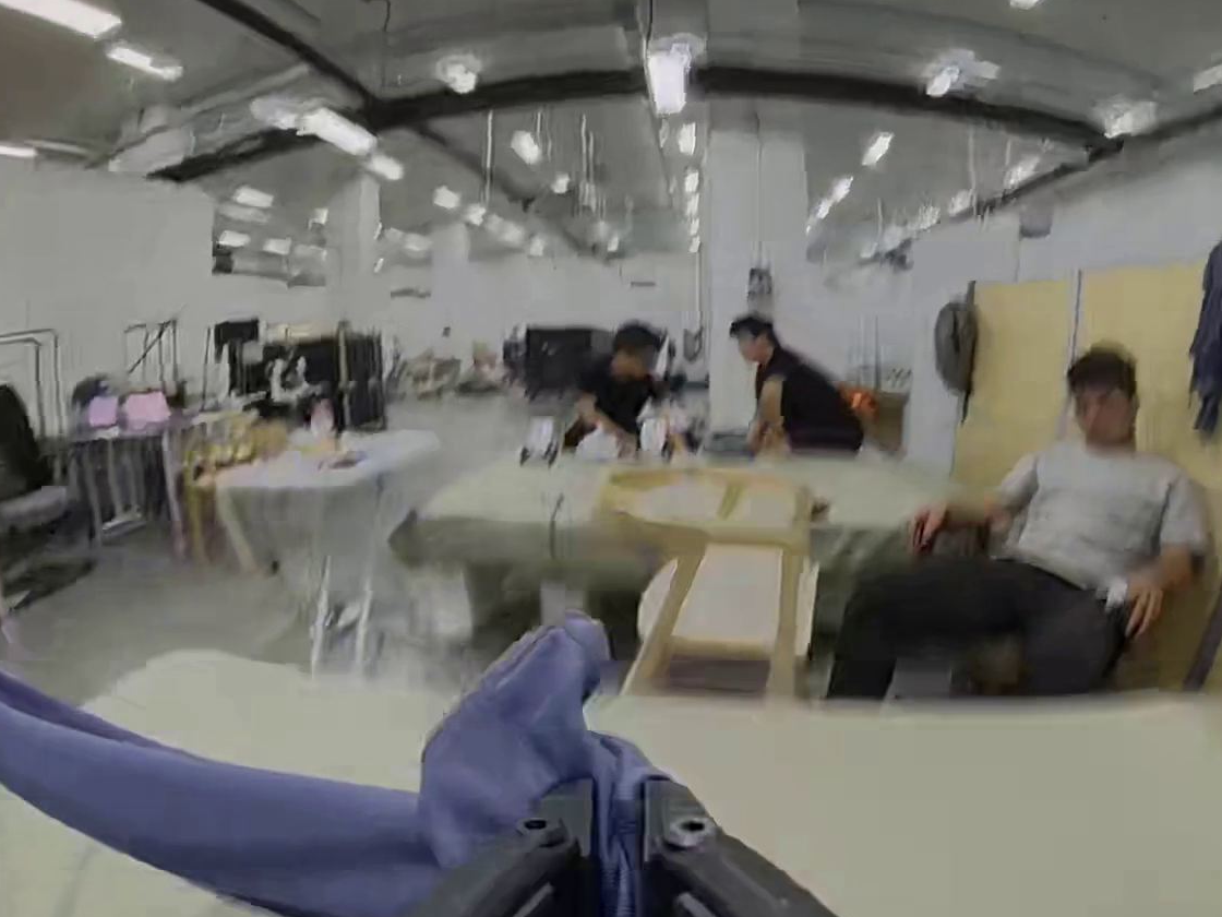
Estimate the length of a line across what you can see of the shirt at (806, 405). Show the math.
Real span: about 53.4 cm
Endpoints: (772, 354), (835, 447)
Apparent span = sqrt((835 - 772)^2 + (447 - 354)^2) = 112 px
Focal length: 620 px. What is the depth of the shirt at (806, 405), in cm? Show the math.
Depth = focal length * real span / apparent span = 620 * 53.4 / 112 = 295.6 cm
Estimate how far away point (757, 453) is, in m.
2.805
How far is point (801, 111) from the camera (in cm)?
540.4
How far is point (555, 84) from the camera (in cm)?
496.9
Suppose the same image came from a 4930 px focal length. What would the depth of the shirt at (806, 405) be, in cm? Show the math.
Depth = focal length * real span / apparent span = 4930 * 53.4 / 112 = 2350.6 cm
